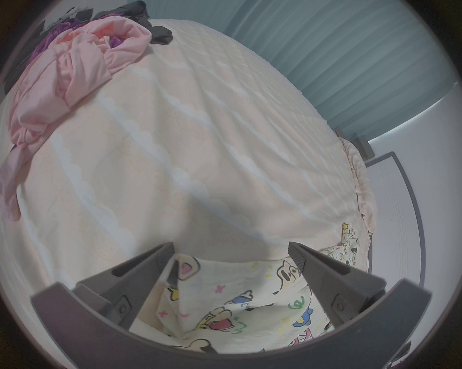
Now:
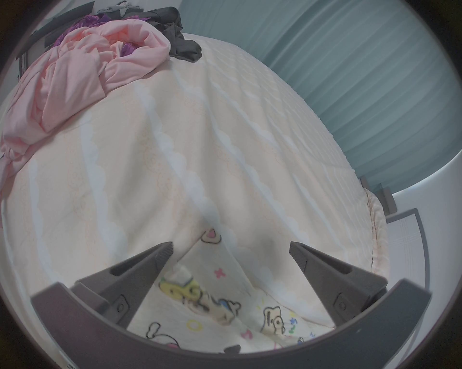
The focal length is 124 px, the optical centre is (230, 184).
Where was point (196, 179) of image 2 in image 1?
[203, 117]
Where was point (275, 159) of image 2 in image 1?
[250, 106]
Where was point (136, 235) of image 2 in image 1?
[174, 150]
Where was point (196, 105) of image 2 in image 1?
[185, 75]
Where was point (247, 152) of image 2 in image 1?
[230, 102]
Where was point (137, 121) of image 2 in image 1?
[148, 89]
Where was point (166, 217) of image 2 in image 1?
[191, 138]
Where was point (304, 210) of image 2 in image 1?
[279, 139]
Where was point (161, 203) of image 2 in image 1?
[186, 131]
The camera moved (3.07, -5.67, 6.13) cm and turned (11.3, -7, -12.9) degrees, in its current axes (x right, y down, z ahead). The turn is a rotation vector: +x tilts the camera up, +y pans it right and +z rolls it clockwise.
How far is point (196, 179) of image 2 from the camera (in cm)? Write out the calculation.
Match in image 1: (203, 117)
Lens distortion: too large to triangulate
Depth ~ 10.8 cm
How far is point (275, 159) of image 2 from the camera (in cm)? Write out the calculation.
Match in image 1: (250, 106)
Lens distortion: too large to triangulate
Depth ~ 17.7 cm
